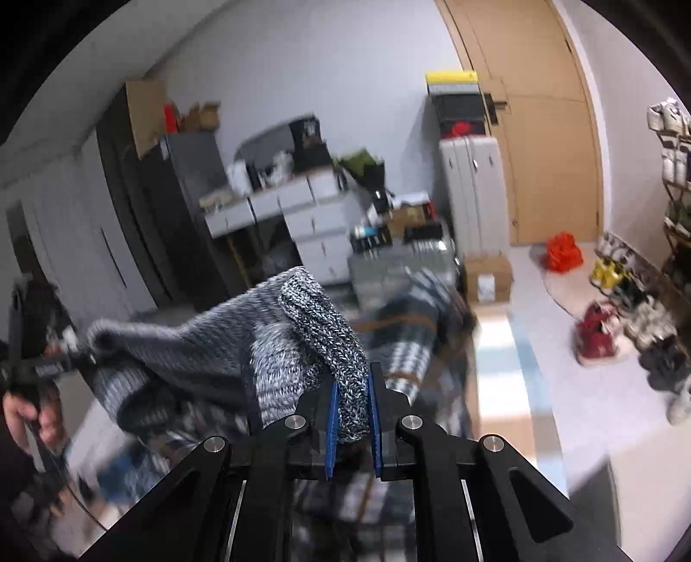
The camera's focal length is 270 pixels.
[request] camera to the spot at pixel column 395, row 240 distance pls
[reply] 110.3 cm or so.
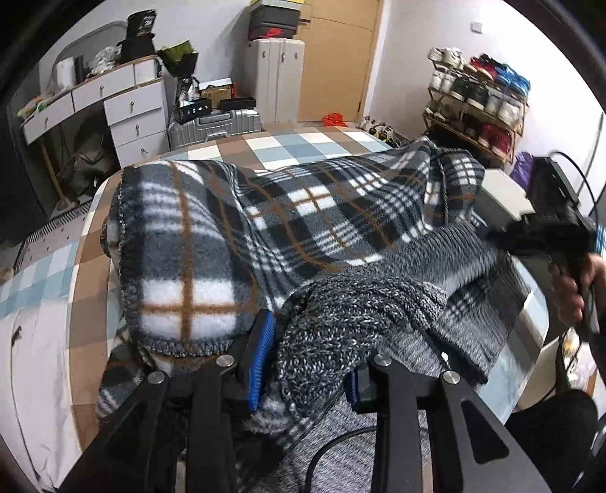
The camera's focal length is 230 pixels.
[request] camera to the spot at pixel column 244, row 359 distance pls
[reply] 7.4 cm or so.
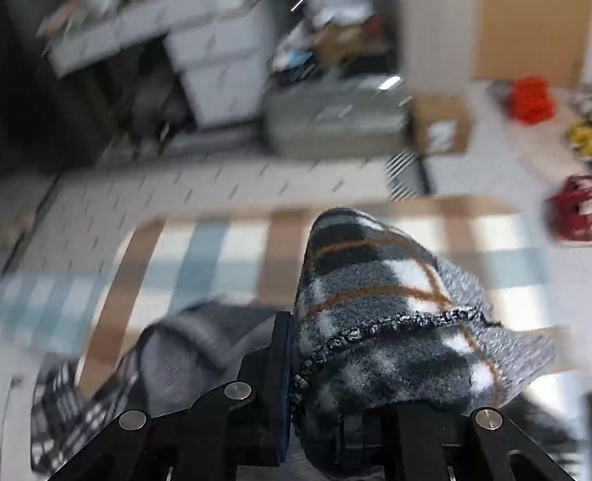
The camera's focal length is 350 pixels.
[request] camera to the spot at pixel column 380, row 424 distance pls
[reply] 7.1 cm or so.
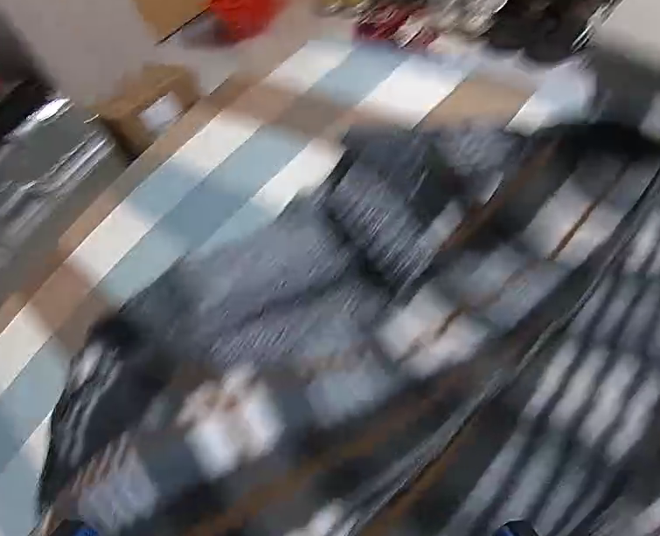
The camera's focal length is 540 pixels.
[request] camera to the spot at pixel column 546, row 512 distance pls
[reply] 19.8 cm or so.
